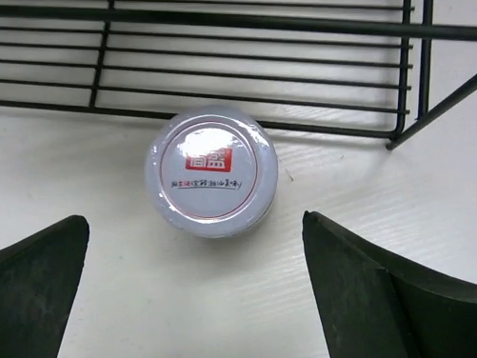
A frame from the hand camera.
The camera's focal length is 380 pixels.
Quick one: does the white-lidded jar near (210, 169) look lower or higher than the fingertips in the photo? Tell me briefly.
The white-lidded jar near (210, 169) is higher in the photo.
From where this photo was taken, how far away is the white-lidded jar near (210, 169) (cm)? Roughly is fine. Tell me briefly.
17 cm or so.
